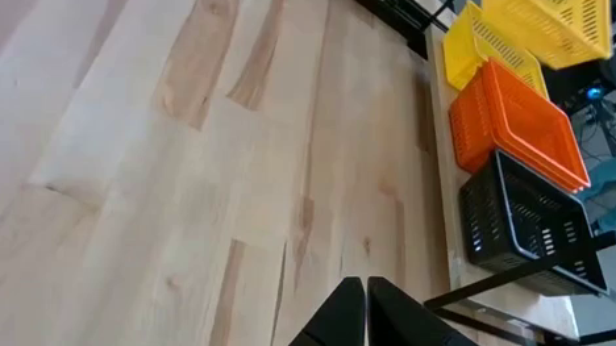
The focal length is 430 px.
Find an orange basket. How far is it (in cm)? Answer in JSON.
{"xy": [503, 117], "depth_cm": 41.6}
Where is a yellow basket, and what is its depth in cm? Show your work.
Position in the image: (556, 24)
Endpoints: (500, 31), (610, 31)
Size in the image = 610 - 500 = 110 px
Physical size ≈ 11.4 cm
Distance = focal length · physical size / size in the image = 430 · 11.4 / 110 = 44.6 cm
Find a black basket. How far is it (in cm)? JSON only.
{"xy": [524, 219], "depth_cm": 47.7}
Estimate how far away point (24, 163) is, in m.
0.254
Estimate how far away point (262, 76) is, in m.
0.406
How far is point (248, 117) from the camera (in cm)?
37.6
